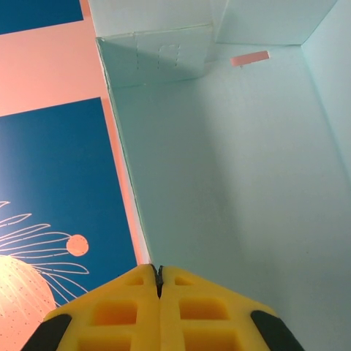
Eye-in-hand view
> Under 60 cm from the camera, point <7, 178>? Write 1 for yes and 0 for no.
1
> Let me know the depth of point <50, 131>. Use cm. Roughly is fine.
Roughly 45 cm
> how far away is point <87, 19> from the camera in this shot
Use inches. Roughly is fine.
Roughly 18 in
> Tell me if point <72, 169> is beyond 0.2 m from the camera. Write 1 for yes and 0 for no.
1
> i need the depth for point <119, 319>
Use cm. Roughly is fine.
Roughly 7 cm
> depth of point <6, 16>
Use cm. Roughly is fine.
Roughly 43 cm
